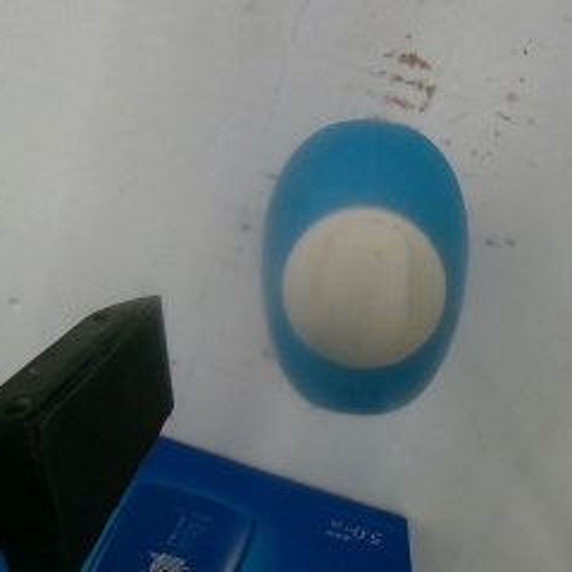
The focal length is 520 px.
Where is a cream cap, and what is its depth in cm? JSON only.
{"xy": [365, 287], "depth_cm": 10.0}
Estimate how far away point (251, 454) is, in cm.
32.8
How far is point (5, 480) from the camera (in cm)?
6.1
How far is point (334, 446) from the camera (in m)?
0.324
